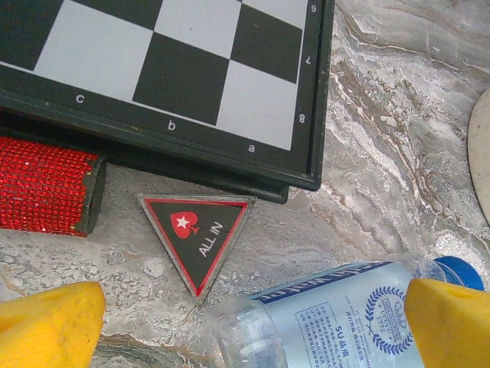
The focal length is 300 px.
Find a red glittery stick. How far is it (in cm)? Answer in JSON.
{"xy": [42, 185], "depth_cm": 11.8}
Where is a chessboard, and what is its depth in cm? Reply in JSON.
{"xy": [192, 62], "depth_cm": 15.0}
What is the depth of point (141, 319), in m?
0.151
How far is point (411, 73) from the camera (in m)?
0.268
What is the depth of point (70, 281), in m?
0.145
